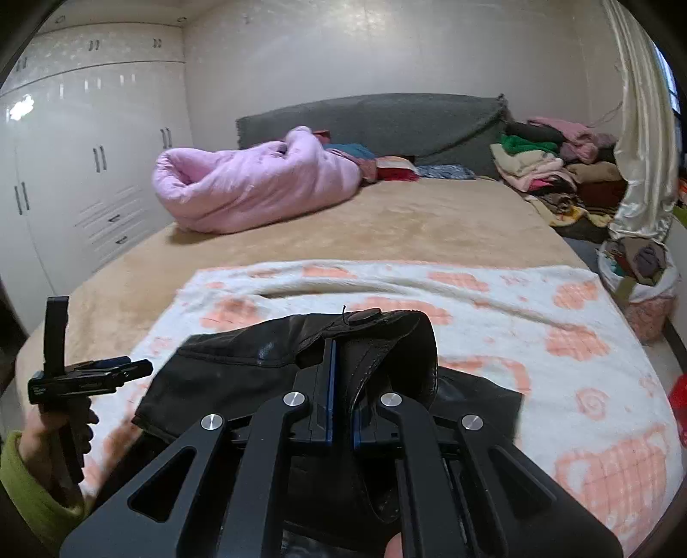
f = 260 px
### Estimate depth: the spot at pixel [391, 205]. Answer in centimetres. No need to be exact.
around 103 cm

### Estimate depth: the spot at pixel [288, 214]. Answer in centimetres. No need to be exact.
around 98 cm

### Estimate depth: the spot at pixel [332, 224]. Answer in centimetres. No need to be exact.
around 90 cm

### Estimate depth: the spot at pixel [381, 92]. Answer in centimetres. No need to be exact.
around 161 cm

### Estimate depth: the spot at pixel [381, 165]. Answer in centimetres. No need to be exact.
around 150 cm

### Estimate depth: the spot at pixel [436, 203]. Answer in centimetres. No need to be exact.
around 101 cm

